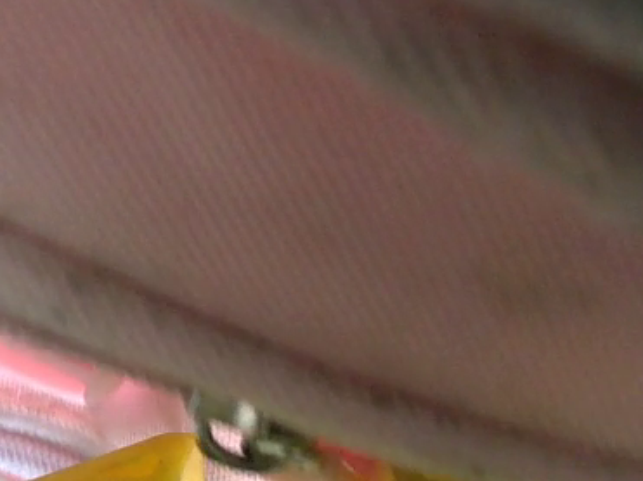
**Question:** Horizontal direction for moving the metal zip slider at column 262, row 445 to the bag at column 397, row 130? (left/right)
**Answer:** Right

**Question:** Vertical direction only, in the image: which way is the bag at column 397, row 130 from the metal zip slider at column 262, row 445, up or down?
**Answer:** Up

